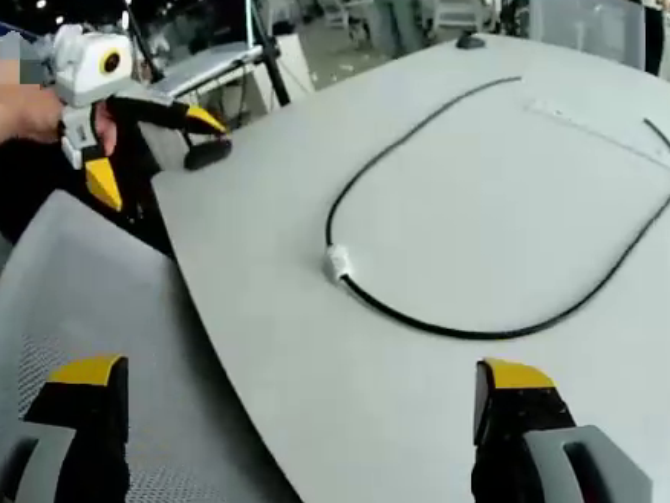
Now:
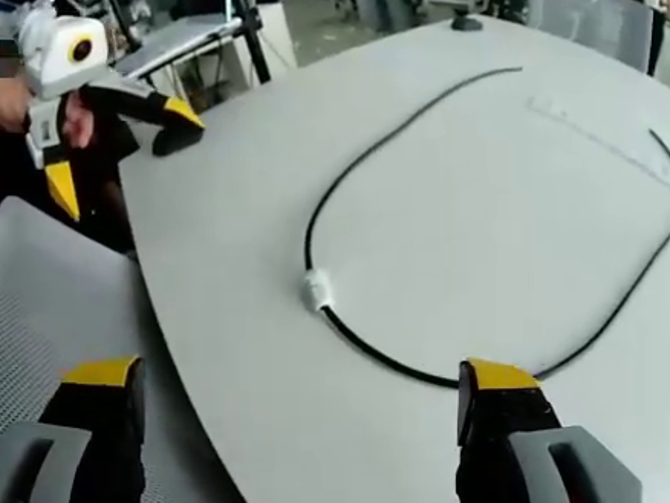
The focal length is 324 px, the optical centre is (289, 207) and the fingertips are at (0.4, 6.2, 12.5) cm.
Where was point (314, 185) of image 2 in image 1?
[334, 183]
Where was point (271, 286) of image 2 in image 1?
[296, 264]
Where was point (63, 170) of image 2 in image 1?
[103, 165]
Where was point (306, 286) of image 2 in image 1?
[328, 260]
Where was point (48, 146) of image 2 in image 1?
[85, 146]
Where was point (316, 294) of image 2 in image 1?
[336, 266]
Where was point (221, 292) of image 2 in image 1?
[253, 279]
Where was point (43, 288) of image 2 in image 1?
[81, 279]
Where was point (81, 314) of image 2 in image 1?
[122, 305]
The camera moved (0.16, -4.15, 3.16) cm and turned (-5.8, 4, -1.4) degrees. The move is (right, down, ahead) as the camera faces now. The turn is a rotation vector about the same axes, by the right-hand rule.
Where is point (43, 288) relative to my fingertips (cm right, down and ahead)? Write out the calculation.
Same point in image 1: (81, 279)
Lens distortion: too large to triangulate
Estimated depth ≈ 23.0 cm
Right of the camera ≈ -22.8 cm
Down from the camera ≈ 7.5 cm
From the fingertips = (right, down, depth) - fingertips = (-22.8, 7.5, 23.0) - (0.4, 6.2, 12.5) = (-23.2, 1.3, 10.5) cm
Between the fingers? no
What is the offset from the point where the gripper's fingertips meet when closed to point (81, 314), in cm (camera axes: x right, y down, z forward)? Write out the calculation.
Same point in image 1: (122, 305)
Lens distortion: too large to triangulate
Estimated depth ≈ 24.9 cm
Right of the camera ≈ -19.7 cm
Down from the camera ≈ 10.1 cm
From the fingertips = (right, down, depth) - fingertips = (-19.7, 10.1, 24.9) - (0.4, 6.2, 12.5) = (-20.1, 3.9, 12.4) cm
Between the fingers? no
